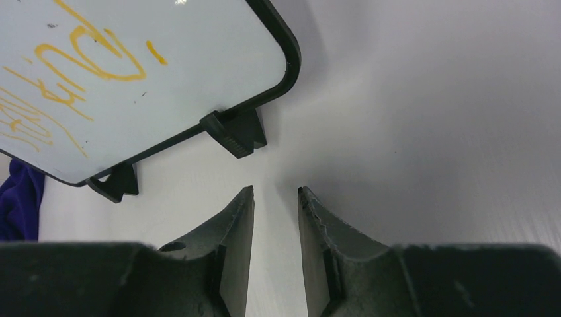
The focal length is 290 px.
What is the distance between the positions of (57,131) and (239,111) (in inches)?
6.03

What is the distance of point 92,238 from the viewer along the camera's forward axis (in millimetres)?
311

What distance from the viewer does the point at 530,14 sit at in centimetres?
10.1

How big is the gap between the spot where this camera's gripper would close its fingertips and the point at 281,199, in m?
0.01

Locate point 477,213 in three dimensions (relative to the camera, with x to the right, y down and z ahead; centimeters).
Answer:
(7.5, 2.1, 10.8)

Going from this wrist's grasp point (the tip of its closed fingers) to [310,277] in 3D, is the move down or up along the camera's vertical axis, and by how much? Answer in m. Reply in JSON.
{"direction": "down", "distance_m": 0.023}

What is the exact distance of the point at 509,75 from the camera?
4.08 inches

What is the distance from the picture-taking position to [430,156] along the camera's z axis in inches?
4.64

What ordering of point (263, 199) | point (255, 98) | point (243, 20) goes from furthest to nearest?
point (263, 199) → point (255, 98) → point (243, 20)

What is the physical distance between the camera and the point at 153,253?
0.04 meters

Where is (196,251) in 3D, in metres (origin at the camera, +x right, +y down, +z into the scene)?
(-0.020, 0.022, 0.068)

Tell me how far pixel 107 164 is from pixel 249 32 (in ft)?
0.60

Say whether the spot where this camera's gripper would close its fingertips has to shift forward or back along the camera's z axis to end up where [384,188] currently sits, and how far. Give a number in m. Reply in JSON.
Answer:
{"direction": "back", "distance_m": 0.021}

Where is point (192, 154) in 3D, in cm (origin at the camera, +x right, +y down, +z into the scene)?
(-6.4, -0.3, 21.2)

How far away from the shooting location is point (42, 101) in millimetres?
179

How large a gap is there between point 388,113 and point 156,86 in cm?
11.5

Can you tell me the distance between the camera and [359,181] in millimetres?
135

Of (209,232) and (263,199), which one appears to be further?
(263,199)

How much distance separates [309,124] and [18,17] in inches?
5.71

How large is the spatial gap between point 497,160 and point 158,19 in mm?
142

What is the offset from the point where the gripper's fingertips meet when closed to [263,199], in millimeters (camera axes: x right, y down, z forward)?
(-8, 7, 20)

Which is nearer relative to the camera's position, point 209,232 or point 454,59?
point 209,232

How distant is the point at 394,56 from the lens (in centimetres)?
12.8

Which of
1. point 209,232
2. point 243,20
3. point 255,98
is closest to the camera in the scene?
point 209,232

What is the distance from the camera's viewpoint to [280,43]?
0.11 m

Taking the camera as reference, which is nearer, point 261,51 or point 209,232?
point 209,232

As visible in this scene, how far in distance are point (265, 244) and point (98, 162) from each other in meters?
0.16
